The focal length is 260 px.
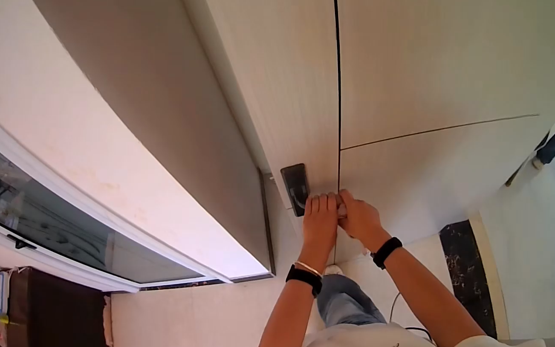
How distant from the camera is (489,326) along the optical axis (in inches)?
41.94

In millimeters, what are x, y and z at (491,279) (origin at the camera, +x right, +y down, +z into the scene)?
(1434, 635, 1219)

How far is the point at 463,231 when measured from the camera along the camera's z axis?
1.50 meters

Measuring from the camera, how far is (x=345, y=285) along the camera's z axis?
4.176ft

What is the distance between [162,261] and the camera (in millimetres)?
1566

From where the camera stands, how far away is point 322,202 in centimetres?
56.2

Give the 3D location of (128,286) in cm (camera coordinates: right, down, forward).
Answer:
(-118.6, 83.5, 168.4)

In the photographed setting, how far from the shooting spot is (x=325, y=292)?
1.37 meters

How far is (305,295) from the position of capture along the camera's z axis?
0.41m

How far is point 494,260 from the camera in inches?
49.39

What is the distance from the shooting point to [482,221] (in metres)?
1.39

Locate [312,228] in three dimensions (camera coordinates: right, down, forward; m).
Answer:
(0.071, 0.111, 0.526)

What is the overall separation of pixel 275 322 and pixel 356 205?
29.7cm

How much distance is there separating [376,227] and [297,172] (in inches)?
8.07

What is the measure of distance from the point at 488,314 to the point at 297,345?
65.98 inches

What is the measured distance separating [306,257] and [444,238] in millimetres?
1510
